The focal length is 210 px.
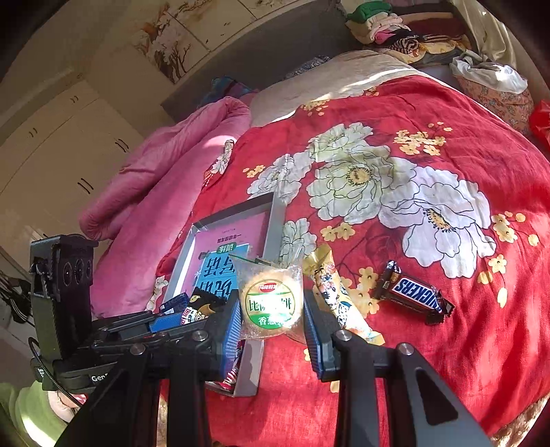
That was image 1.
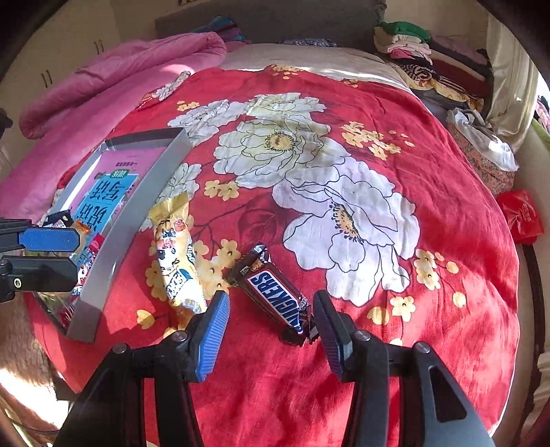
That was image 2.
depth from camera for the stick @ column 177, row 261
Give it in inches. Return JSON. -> {"estimate_in": 5.6}
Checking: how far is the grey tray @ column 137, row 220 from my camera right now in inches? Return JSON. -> {"estimate_in": 8.1}
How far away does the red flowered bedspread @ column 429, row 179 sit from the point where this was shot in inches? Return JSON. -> {"estimate_in": 7.6}
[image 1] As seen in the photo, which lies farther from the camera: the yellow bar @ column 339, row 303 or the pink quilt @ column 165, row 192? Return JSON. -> {"estimate": "pink quilt"}
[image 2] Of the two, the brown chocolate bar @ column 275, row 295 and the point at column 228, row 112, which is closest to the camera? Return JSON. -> {"estimate": "brown chocolate bar @ column 275, row 295"}
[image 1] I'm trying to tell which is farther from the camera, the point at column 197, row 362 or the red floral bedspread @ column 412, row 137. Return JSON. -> {"estimate": "red floral bedspread @ column 412, row 137"}
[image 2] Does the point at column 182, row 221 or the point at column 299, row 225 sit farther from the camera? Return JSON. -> {"estimate": "point at column 299, row 225"}
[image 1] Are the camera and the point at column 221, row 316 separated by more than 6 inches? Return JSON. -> {"estimate": false}
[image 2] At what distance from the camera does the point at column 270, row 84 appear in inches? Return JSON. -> {"estimate_in": 15.8}
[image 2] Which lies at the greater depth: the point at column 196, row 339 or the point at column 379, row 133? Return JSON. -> {"estimate": "point at column 379, row 133"}
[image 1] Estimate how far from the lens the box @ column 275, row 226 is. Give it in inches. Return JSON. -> {"estimate_in": 12.3}
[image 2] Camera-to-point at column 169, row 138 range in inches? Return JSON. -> {"estimate_in": 10.6}
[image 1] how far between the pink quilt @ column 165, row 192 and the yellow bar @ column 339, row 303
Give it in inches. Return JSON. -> {"estimate_in": 25.7}
